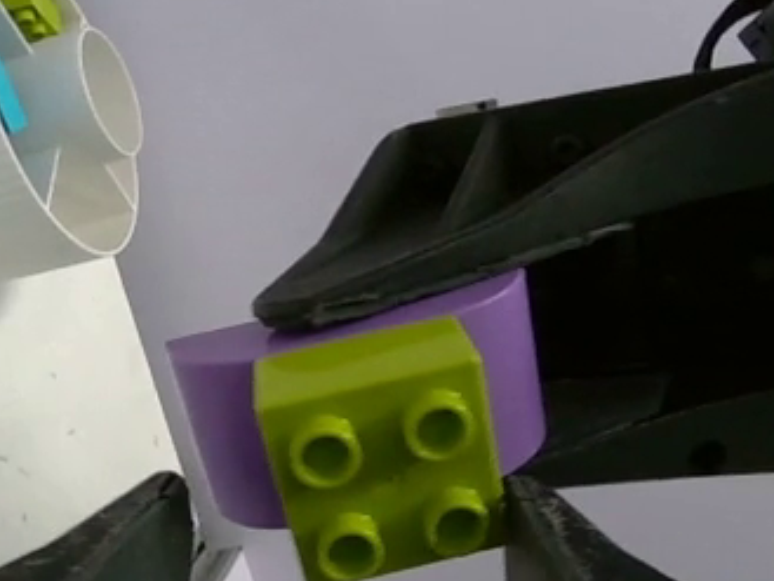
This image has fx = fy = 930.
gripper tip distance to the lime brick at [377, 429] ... 1 inch
